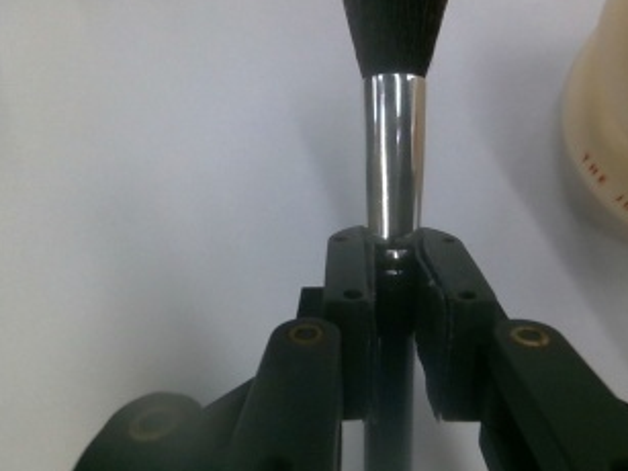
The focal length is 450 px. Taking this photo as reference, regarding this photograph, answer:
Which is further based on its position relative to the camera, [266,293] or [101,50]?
[101,50]

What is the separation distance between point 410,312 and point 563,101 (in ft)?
0.412

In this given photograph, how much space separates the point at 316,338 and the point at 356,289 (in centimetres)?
1.2

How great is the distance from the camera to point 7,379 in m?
0.186

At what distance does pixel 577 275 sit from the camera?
15.0 centimetres

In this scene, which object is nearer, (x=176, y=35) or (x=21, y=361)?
(x=21, y=361)

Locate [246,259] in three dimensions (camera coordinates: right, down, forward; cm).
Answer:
(-2.6, 0.9, 18.0)

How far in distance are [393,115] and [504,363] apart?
0.148 ft

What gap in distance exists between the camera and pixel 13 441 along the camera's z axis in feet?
0.584

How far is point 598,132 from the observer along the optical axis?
0.450 feet

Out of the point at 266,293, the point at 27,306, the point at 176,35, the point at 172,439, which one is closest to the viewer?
the point at 172,439

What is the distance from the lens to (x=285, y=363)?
0.061 metres

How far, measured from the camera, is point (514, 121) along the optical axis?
0.566 feet

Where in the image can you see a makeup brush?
(393, 125)

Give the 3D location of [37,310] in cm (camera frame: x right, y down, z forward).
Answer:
(-11.4, 3.1, 19.3)

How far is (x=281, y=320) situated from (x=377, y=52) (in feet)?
0.375

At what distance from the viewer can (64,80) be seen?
0.229 meters

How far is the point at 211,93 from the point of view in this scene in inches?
8.19
